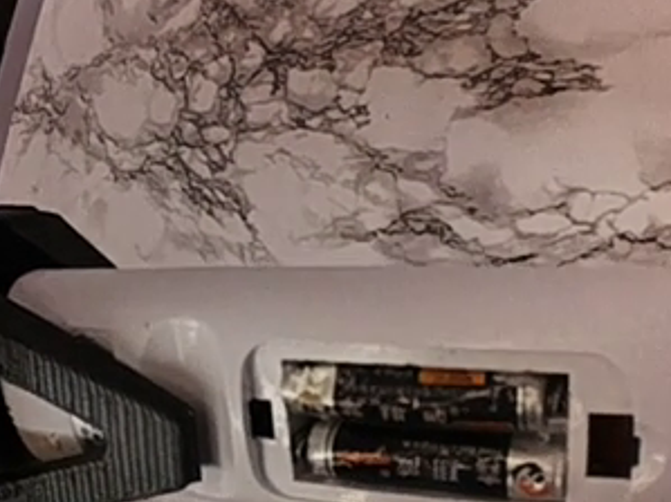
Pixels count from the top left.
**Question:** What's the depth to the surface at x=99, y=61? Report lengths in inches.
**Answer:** 22.3 inches

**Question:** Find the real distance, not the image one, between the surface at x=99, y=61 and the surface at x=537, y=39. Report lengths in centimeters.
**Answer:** 36.9 centimeters

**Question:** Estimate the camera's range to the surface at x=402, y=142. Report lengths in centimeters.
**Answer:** 35.9 centimeters

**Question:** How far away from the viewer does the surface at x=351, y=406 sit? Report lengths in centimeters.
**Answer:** 11.7 centimeters

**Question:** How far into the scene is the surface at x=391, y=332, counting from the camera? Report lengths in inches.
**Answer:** 4.5 inches

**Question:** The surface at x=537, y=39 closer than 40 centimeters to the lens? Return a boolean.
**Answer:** True

